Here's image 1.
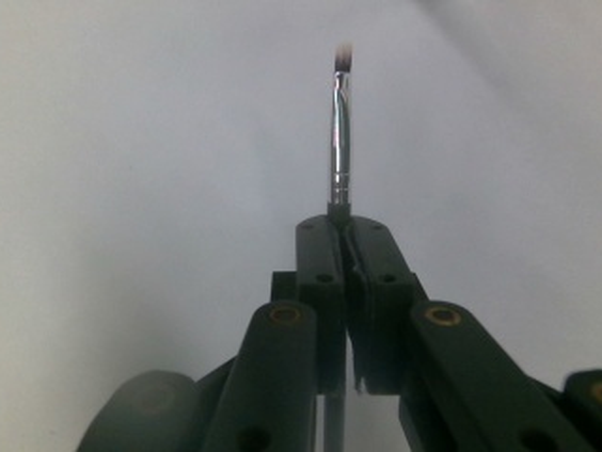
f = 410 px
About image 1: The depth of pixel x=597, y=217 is 15.2 cm.
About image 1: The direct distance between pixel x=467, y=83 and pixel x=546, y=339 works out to 10.1 cm.
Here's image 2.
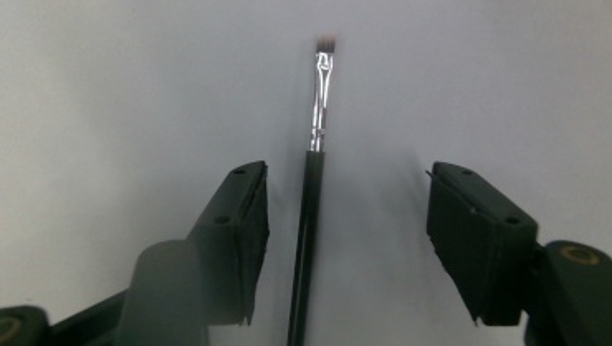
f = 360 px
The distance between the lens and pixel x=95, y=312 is 6.1 cm.
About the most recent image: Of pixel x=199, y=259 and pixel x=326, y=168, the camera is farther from pixel x=326, y=168.
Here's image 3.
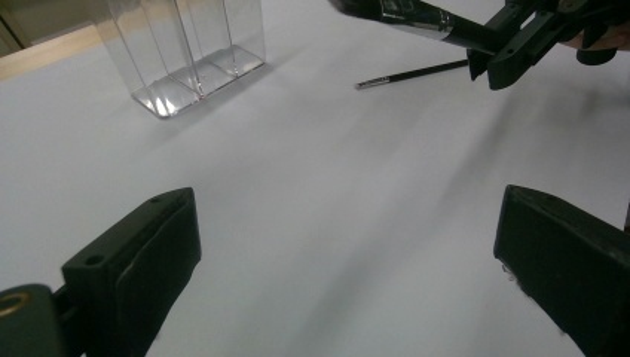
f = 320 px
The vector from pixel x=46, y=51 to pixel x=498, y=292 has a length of 52.0 cm.
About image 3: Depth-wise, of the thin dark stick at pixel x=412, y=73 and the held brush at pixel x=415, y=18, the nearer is the held brush.
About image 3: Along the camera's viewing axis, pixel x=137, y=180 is 23.4 cm out.
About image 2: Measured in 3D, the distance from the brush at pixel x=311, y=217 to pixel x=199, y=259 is 5.5 cm.
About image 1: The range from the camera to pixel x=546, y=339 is 14.8 cm.
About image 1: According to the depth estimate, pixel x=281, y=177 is 15.9 cm from the camera.
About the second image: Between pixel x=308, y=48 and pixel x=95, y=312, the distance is 8.7 cm.
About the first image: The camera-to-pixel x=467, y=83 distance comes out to 16.0 cm.
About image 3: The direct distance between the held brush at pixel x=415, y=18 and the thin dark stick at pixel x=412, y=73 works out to 20.8 cm.
